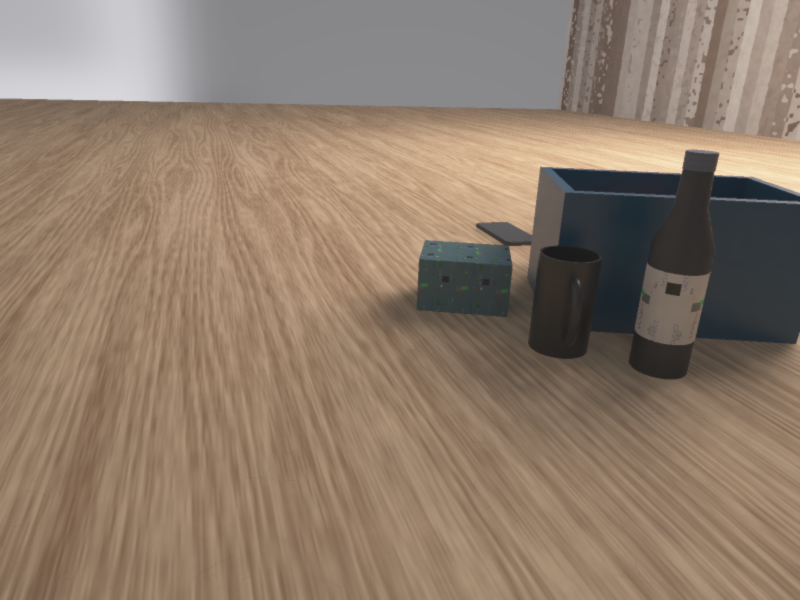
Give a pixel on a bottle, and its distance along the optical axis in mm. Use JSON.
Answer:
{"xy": [677, 275], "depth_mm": 596}

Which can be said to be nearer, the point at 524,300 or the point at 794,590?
the point at 794,590

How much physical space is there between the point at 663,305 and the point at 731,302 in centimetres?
16.9

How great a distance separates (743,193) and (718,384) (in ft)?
1.197

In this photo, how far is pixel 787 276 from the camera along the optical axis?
0.704 metres

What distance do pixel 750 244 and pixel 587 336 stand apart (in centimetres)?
22.1

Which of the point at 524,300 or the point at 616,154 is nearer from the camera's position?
the point at 524,300

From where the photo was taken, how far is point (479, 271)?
2.502 ft

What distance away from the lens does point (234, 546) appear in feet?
1.289

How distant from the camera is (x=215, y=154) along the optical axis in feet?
6.792

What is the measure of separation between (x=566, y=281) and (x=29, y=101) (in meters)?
4.631

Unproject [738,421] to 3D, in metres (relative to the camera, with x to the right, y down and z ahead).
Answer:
(0.315, 0.113, 0.561)

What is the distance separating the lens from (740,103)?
148.35 inches

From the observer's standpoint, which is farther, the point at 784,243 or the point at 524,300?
the point at 524,300

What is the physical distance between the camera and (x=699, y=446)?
1.706 feet

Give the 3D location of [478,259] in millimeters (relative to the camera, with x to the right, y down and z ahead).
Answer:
(101, -52, 774)

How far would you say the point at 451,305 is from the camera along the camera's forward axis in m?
0.783

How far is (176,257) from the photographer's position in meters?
0.967

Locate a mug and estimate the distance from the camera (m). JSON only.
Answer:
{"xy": [559, 298], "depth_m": 0.649}
